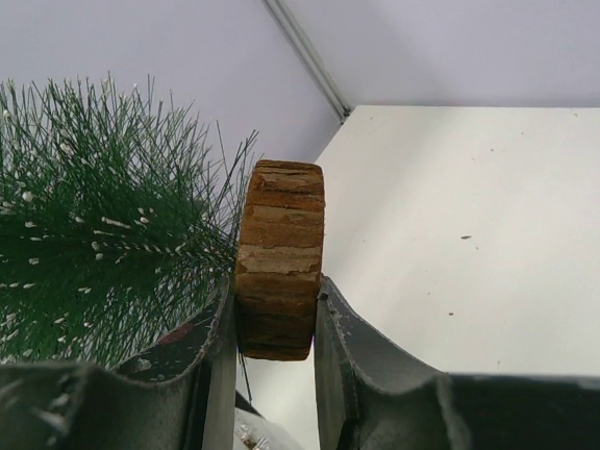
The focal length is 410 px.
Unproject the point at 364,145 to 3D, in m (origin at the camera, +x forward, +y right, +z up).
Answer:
(0.936, 0.146, 0.182)

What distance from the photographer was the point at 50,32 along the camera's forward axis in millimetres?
679

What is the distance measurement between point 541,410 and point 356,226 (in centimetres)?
77.1

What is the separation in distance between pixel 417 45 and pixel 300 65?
313 mm

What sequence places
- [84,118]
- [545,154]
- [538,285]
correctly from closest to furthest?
[84,118] < [538,285] < [545,154]

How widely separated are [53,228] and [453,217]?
63.7cm

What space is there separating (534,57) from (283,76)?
1.744 feet

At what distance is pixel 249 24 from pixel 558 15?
58.7 cm

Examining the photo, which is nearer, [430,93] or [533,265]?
[533,265]

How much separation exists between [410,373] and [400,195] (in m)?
0.74

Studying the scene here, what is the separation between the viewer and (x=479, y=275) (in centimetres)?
60.1

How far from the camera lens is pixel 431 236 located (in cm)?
68.7

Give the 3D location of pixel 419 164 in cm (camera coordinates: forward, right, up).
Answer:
(80.5, 23.3, 11.9)

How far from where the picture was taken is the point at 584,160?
61.7cm

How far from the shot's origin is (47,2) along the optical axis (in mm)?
667

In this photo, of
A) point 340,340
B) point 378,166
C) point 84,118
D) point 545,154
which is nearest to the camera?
point 340,340

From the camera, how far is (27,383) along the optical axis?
0.03m

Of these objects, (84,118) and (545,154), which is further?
(545,154)

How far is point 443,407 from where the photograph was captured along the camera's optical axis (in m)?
0.03

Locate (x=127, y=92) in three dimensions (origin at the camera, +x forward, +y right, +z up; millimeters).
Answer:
(776, -332, 256)

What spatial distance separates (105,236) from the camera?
0.17 metres

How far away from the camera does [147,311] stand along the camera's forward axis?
6.69 inches

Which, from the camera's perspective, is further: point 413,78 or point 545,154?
point 413,78
